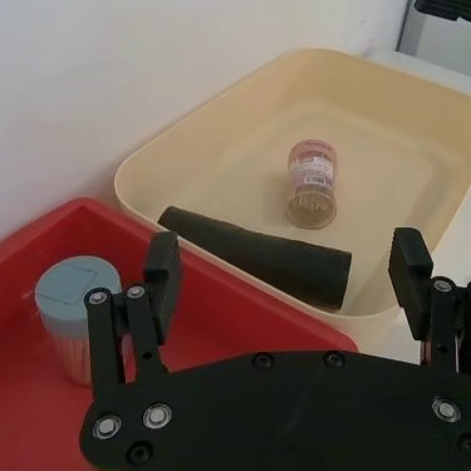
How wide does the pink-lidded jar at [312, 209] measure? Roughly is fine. Approximately 0.05 metres
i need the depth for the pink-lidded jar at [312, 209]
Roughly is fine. Approximately 0.48 metres
